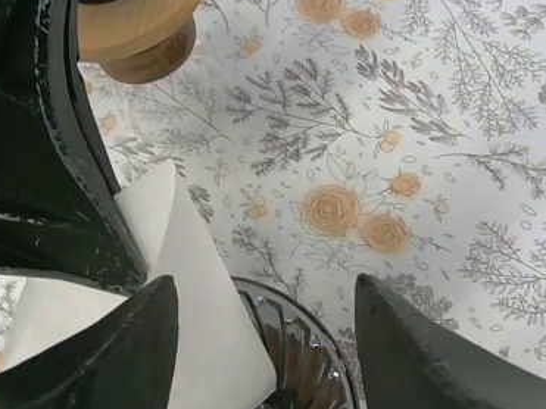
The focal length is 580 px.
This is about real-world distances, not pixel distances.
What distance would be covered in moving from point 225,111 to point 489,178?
0.200 meters

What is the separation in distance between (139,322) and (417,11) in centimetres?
41.6

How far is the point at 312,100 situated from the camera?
0.442 meters

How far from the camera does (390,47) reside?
0.450m

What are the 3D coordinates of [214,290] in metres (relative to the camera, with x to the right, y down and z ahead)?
(-0.021, 0.031, 0.207)

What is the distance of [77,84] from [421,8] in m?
0.355

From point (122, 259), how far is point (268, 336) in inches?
2.99

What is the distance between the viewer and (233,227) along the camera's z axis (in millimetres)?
412

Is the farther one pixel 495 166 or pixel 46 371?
pixel 495 166

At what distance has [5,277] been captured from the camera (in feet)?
1.384

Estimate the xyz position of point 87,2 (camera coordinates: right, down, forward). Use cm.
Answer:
(-10.1, -11.0, 31.4)

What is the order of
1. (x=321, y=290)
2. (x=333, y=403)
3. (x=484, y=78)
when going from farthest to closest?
(x=484, y=78)
(x=321, y=290)
(x=333, y=403)

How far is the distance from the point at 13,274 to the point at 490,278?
295 mm

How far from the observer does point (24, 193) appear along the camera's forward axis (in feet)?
0.557

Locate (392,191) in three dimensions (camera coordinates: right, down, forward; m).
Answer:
(0.084, -0.009, 0.405)

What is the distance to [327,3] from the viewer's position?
0.474 meters

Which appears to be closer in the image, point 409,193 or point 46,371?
point 46,371

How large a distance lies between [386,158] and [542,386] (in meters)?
0.345

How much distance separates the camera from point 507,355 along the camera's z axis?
355 mm

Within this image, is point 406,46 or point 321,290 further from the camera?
point 406,46

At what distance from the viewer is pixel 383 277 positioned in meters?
0.384

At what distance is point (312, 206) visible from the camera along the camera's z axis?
0.409m

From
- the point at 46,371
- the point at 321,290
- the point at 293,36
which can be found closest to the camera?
the point at 46,371
